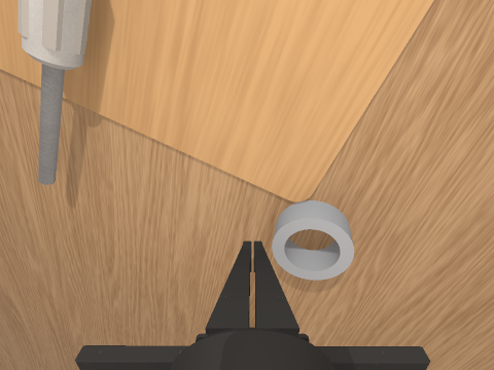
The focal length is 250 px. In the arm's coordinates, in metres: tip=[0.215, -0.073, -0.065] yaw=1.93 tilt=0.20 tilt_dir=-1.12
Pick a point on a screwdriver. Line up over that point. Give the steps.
Screwdriver: pixel (56, 48)
Spot straight below the gripper: (258, 230)
Offset right in the image: about -0.092 m
Offset up in the image: about 0.110 m
Image right, in the arm's axes = (cos(yaw), sin(yaw)) = (cos(1.93), sin(1.93)) = (-0.352, 0.936)
Image up, in the arm's axes = (-sin(yaw), cos(yaw)) = (-0.936, -0.352)
Move = offset right * image right + offset up * image up = -0.092 * (-0.352, 0.936) + 0.110 * (-0.936, -0.352) = (-0.071, -0.125) m
Target = tip + move = (0.215, -0.073) + (-0.071, -0.125) = (0.144, -0.198) m
Distance to move = sqrt((-0.071)^2 + (-0.125)^2) = 0.144 m
Lined up before the move (within 0.02 m)? 0.144 >= 0.02, so no
